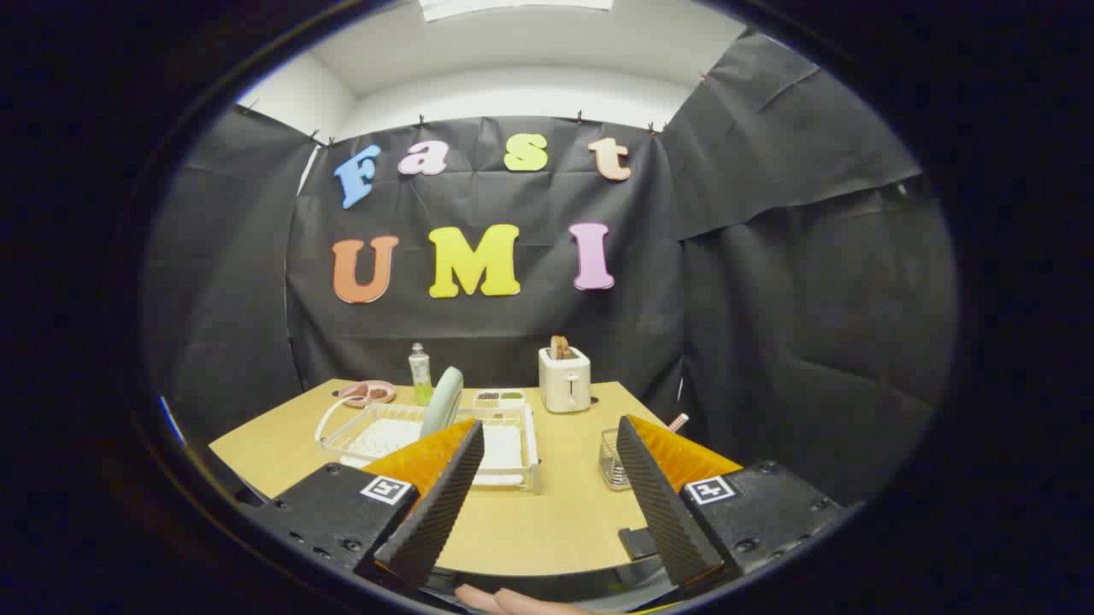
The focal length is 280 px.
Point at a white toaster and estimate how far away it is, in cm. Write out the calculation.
Pixel: (564, 380)
Edges: (539, 380), (588, 378)
Span in pixels = sqrt((588 - 539)^2 + (380 - 378)^2) = 49 px
Actual span: about 13.1 cm
Depth = focal length * actual span / span in pixels = 280 * 13.1 / 49 = 74.9 cm
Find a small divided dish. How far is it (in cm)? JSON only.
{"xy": [500, 395], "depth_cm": 80.8}
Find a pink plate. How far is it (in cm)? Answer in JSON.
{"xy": [367, 393], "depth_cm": 71.3}
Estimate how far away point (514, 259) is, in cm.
103.3
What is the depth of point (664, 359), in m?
1.109
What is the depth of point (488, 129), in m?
0.988
